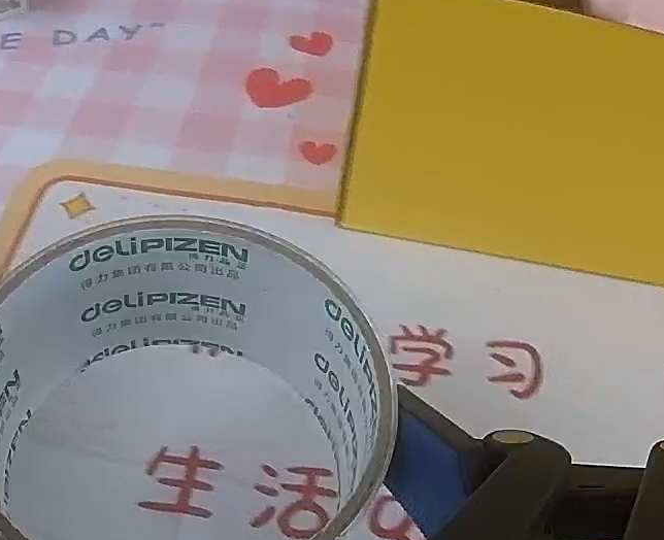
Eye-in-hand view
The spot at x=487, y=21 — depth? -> 24.4 cm
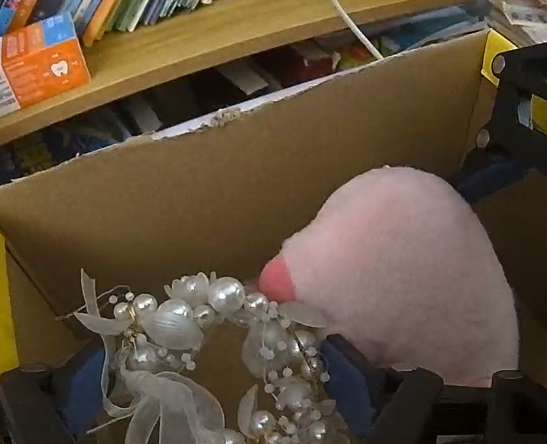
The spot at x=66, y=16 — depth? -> 32.5 cm
